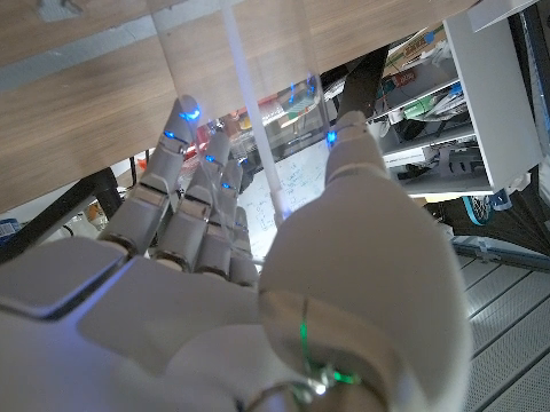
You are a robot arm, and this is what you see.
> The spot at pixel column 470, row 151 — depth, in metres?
Approximately 1.705 metres.
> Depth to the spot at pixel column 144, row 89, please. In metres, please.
Roughly 0.221 metres.
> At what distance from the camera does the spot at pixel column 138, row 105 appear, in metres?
Roughly 0.241 metres from the viewpoint.
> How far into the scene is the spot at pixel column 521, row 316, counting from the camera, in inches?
Depth: 65.4 inches.
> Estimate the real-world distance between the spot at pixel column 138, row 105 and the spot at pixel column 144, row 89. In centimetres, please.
2.7 centimetres
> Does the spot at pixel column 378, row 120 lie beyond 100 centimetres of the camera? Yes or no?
Yes.
